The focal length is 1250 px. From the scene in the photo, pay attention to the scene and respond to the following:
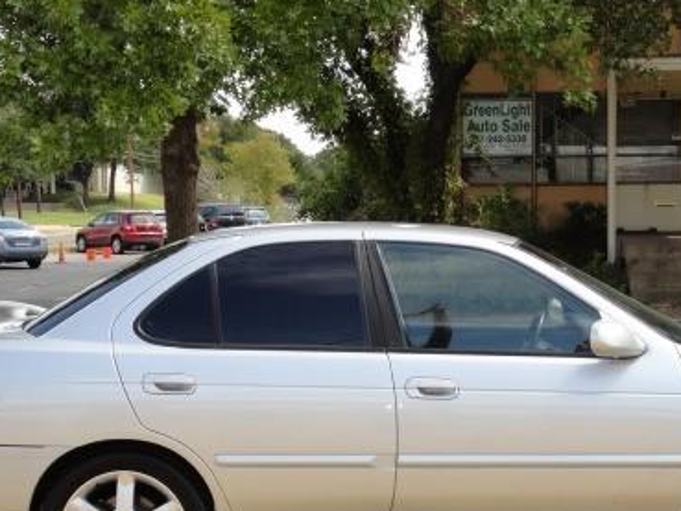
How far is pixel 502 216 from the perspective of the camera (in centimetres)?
1845

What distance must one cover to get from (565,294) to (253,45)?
5555 mm

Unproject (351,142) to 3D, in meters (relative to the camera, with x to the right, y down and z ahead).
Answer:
(0.16, -1.56, 17.37)

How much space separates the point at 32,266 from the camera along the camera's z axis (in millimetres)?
33012

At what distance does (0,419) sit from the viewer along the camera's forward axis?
487 cm

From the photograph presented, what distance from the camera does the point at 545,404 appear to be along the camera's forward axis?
4.76 meters

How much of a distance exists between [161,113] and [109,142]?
0.50 meters

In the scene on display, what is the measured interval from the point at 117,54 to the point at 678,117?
1266 cm

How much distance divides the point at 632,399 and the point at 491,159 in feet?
50.0

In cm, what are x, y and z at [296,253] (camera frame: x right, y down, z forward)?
(-18, -1, 515)

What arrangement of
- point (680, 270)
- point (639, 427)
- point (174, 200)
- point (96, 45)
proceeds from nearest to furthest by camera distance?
point (639, 427), point (96, 45), point (174, 200), point (680, 270)

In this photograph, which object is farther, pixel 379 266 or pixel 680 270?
pixel 680 270

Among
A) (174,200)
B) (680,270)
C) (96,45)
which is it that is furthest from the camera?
(680,270)

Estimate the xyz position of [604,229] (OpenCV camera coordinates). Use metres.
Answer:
(4.04, -0.40, 18.95)

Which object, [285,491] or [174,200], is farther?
[174,200]

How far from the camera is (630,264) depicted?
54.6 ft

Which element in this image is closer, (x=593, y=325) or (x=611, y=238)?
(x=593, y=325)

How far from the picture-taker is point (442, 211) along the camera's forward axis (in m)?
17.4

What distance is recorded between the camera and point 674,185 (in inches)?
765

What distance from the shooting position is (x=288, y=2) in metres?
10.1

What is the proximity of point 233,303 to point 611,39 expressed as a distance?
995cm

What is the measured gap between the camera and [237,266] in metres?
5.13

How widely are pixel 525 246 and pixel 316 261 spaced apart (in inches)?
35.6
